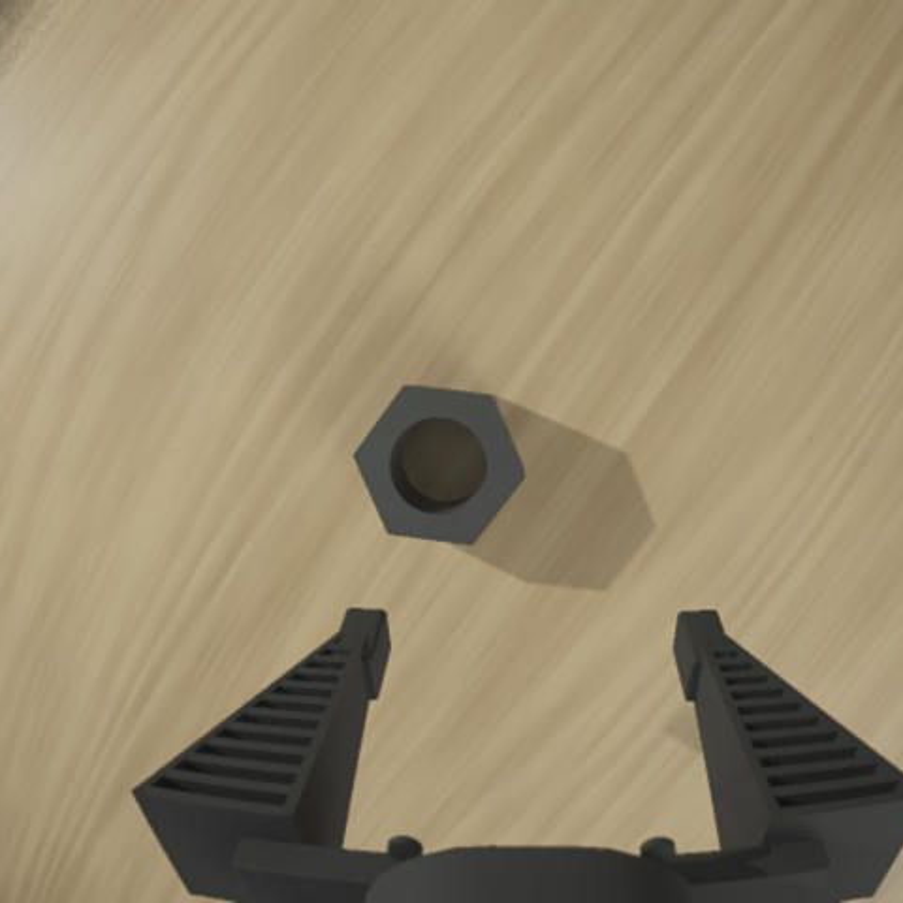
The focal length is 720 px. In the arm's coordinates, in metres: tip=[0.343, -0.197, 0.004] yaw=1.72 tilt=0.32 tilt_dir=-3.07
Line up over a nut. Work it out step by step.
Nut: at (405, 497)
Going straight down, the gripper lands at: (528, 576)
Gap right in the image ≈ -0.033 m
Gap up in the image ≈ 0.025 m
Image right, in the arm's axes = (cos(yaw), sin(yaw)) = (cos(1.72), sin(1.72)) = (-0.149, 0.989)
Image up, in the arm's axes = (-sin(yaw), cos(yaw)) = (-0.989, -0.149)
Move = gap right × image right + gap up × image up = -0.033 × (-0.149, 0.989) + 0.025 × (-0.989, -0.149) = (-0.020, -0.036) m
New position = tip + move = (0.343, -0.197) + (-0.020, -0.036) = (0.323, -0.233) m
Distance to move = √((-0.020)² + (-0.036)²) = 0.041 m
Lined up already (within 0.02 m)? 0.041 ≥ 0.02, so no
